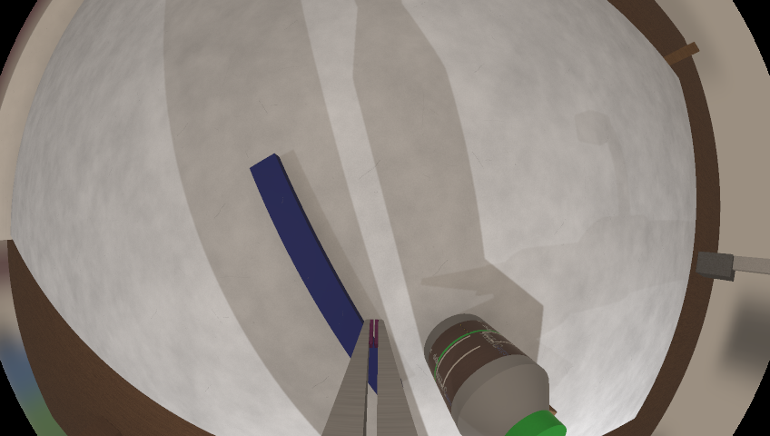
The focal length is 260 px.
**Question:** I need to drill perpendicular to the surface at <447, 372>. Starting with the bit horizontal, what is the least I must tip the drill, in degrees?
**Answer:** Around 0 deg.

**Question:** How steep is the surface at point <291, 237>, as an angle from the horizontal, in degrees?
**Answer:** Around 0 deg.

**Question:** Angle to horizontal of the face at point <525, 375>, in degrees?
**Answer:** Around 56 deg.

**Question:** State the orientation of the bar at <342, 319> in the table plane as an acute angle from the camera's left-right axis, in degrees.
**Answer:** Around 63 deg.

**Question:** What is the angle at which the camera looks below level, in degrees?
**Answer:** Around 85 deg.

